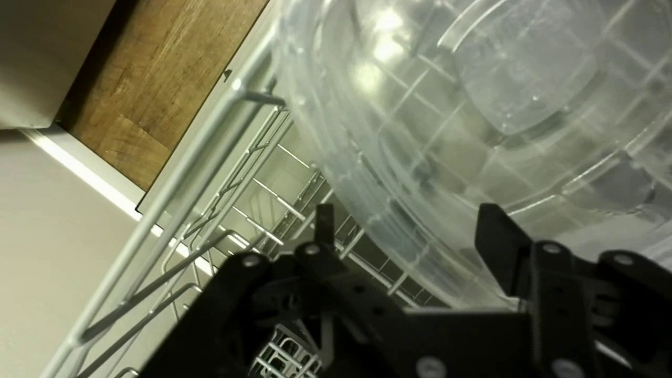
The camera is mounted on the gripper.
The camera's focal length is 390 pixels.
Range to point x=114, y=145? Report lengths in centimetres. 85.1 centimetres
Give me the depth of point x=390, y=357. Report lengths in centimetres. 7.2 centimetres
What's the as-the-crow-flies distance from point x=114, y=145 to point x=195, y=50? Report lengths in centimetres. 28.1 centimetres
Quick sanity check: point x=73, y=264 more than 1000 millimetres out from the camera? no
